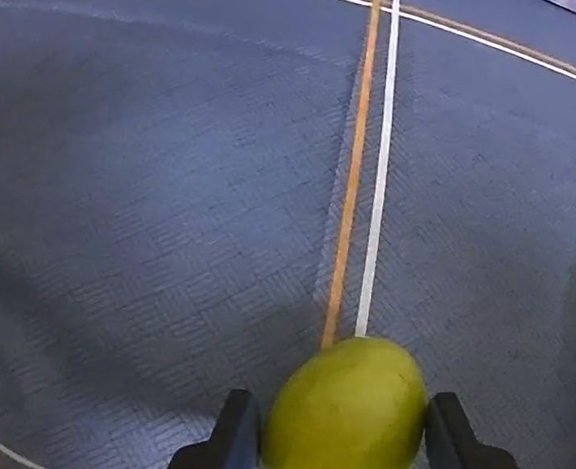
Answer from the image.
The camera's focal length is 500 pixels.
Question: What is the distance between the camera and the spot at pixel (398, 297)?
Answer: About 15.4 centimetres.

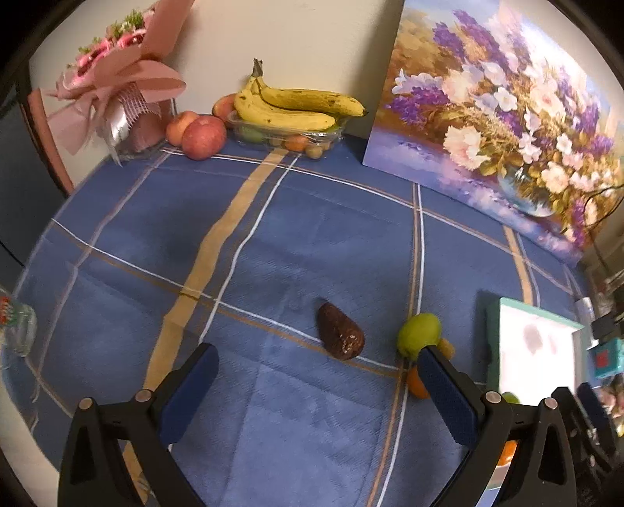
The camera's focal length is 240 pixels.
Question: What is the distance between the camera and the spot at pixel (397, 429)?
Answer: About 17.7 centimetres.

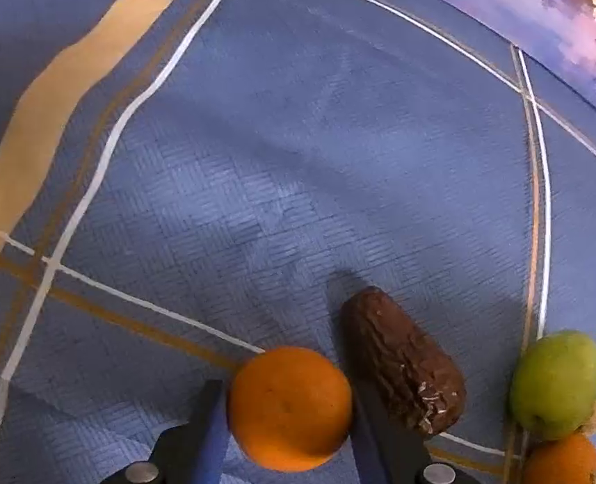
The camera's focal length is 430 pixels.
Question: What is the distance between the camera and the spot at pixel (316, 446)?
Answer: About 10.3 centimetres.

